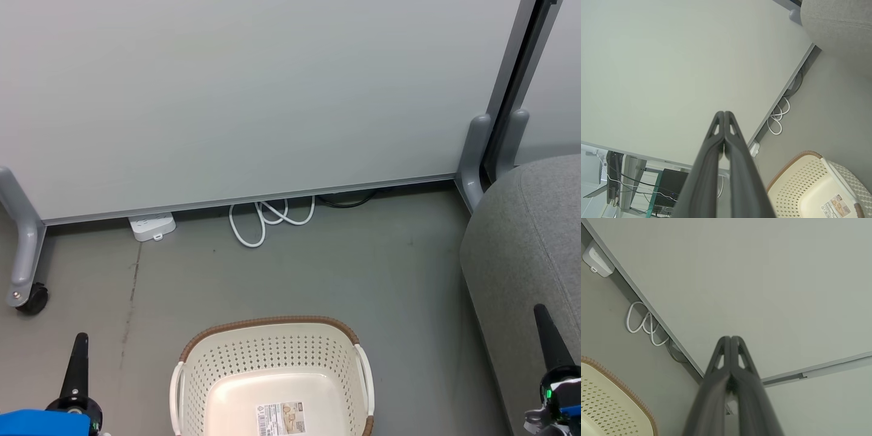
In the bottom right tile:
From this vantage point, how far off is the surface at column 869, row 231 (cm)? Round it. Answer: 53 cm, roughly.
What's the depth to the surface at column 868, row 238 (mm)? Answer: About 542 mm.
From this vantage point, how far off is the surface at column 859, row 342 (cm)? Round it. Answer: Approximately 75 cm.
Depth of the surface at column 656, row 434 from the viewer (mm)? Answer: It's roughly 469 mm from the lens.
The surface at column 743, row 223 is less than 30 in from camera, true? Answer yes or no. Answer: yes
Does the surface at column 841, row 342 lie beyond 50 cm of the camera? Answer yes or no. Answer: yes
